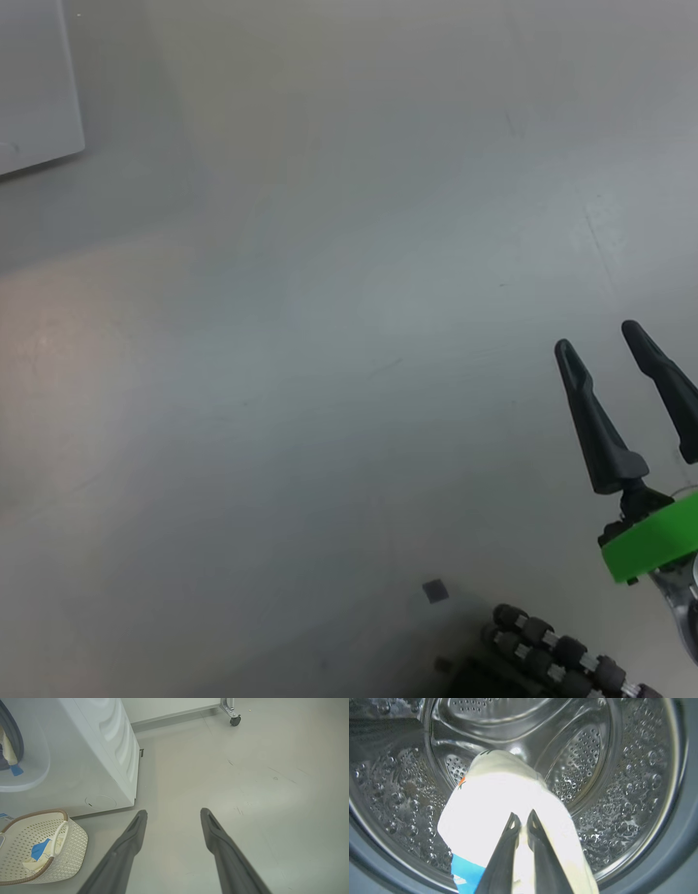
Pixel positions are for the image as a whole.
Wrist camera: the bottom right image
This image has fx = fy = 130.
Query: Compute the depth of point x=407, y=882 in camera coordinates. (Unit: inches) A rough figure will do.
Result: 7
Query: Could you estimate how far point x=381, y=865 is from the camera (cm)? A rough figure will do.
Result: 17
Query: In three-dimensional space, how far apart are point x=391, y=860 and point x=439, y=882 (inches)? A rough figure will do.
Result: 3
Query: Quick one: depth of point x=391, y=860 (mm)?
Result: 185
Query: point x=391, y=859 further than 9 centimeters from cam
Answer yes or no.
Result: Yes
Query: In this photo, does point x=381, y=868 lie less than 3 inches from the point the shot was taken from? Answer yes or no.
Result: No
